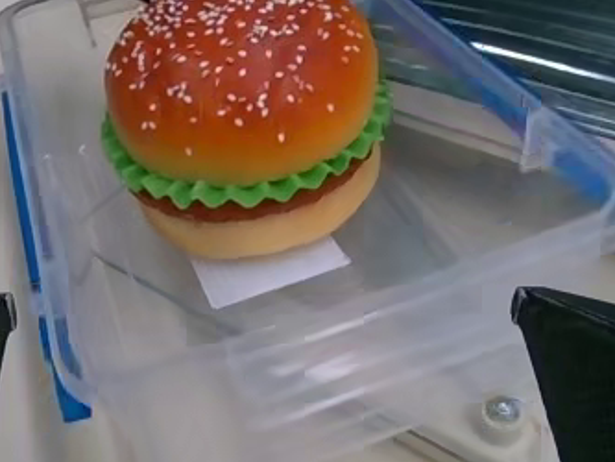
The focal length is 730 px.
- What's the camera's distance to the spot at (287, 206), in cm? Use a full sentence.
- The depth of the spot at (287, 206) is 23.0 centimeters.
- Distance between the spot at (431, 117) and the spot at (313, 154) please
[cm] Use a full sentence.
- Measured point to point, the spot at (431, 117) and the spot at (313, 154) are 8.2 centimeters apart.
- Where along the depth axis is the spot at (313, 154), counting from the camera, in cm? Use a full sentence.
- Along the camera's viewing axis, the spot at (313, 154) is 22.2 centimeters out.
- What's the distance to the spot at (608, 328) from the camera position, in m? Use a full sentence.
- From the viewpoint of this photo, the spot at (608, 328) is 0.084 meters away.
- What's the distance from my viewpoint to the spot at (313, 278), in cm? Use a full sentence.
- Relative to the camera, the spot at (313, 278) sits at a depth of 26.9 centimeters.
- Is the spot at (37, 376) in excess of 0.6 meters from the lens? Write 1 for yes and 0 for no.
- 0
